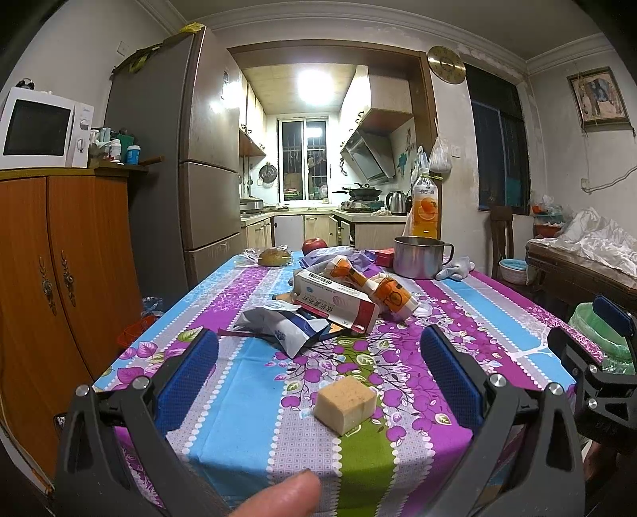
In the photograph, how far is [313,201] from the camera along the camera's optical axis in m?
3.67

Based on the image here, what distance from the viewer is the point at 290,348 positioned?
0.960ft

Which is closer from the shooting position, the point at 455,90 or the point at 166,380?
the point at 166,380

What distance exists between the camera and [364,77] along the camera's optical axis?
1.61 metres

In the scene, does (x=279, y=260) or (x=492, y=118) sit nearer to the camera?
(x=279, y=260)

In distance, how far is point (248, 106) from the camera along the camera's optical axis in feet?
6.97

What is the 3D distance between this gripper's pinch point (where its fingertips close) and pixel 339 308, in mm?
225

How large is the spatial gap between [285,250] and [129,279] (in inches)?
25.03

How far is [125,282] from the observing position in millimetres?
697

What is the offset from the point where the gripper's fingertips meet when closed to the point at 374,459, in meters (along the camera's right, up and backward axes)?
(0.044, -0.126, -0.017)

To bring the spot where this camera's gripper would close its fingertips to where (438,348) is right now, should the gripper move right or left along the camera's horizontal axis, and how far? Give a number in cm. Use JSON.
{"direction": "right", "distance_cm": 5.0}

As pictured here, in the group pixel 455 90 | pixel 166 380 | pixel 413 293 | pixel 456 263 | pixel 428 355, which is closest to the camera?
pixel 166 380

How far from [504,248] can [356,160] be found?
206.8 centimetres

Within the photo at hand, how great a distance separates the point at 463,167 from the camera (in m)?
1.45

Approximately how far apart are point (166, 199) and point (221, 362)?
0.79 m

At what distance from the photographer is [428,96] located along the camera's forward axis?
1.30 meters

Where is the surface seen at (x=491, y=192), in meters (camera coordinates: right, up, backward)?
(1.382, 0.569, -1.563)

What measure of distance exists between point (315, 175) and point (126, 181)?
319.5 centimetres

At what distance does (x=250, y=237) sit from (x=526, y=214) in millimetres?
2456

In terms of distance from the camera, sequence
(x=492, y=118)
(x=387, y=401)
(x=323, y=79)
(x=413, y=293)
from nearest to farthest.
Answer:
(x=387, y=401), (x=413, y=293), (x=492, y=118), (x=323, y=79)

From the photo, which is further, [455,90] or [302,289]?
[455,90]

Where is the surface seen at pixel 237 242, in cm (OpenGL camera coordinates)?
(-45.9, 11.3, -129.0)

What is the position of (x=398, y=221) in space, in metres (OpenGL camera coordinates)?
(0.589, 0.314, -1.782)

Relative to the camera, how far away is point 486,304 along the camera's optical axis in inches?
15.94

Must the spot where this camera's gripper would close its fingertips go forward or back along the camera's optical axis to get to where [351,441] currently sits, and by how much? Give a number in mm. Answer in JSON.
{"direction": "forward", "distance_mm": 39}

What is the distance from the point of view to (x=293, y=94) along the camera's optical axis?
2.52 metres

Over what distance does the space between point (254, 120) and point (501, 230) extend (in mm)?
2756
